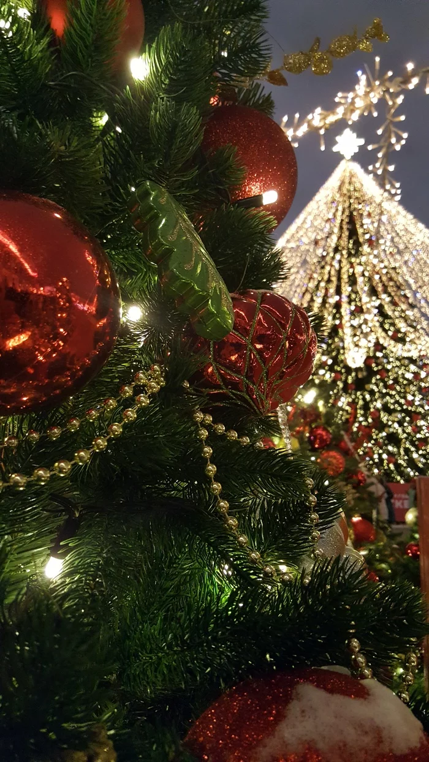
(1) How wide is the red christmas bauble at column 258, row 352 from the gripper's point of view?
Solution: 8.6 centimetres
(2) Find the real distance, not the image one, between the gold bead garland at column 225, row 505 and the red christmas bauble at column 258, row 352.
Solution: 12.5 centimetres
